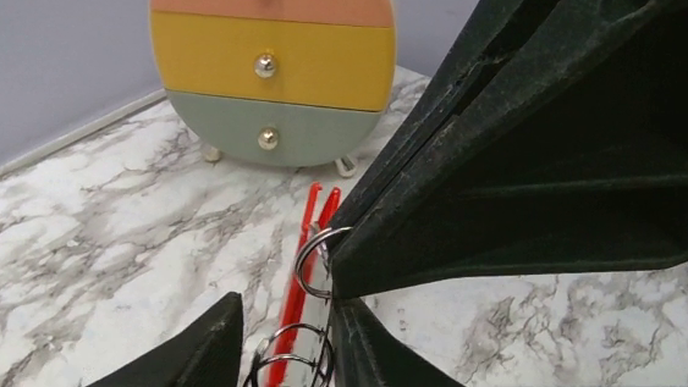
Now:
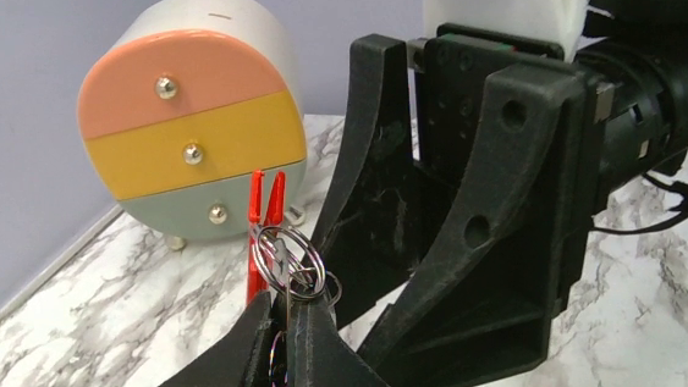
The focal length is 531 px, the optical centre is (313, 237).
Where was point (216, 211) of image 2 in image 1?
[268, 136]
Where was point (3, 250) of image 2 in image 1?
[25, 101]
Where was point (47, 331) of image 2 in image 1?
[50, 203]
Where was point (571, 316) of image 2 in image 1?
[614, 374]
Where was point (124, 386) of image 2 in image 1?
[117, 291]
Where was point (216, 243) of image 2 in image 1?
[254, 168]
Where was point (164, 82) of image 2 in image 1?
out of view
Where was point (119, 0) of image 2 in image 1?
out of view
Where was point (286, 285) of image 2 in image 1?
moved
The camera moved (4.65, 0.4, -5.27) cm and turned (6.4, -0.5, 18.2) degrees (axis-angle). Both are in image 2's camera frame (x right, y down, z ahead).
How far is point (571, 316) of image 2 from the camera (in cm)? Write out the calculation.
Same point in image 1: (614, 374)
Lens distortion: small
Without the rotation = (614, 374) rotated by (-6.4, 0.5, -18.2) degrees = (666, 333)
Parallax in x = 666 − 571 = 95 px
Pixels from centre = 666 − 313 = 353 px
Depth = (focal length × move right − pixels from centre × move ahead) / parallax = (531 × 4.65 − 353 × (-5.27)) / 95 = (2469.15 − (-1860.31)) / 95 = 4329.46 / 95 = 45.6 cm
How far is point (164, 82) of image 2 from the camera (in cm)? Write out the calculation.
Same point in image 1: out of view, so can't triangulate
Estimated depth ≈ 49.8 cm
